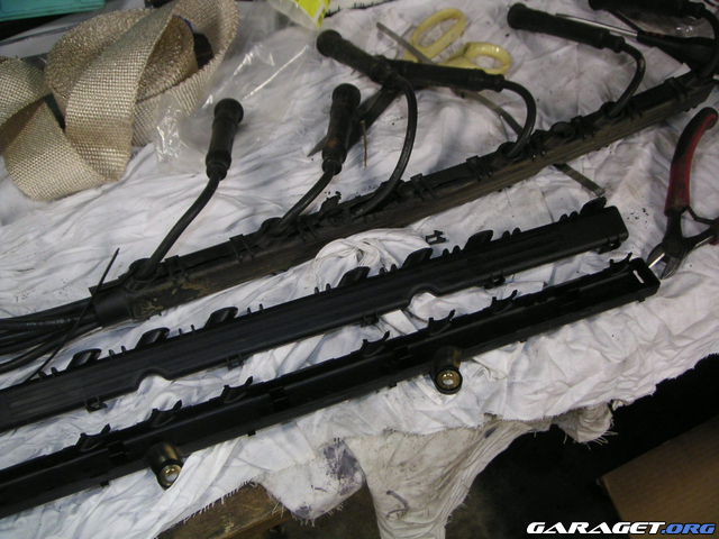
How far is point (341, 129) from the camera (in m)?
0.59
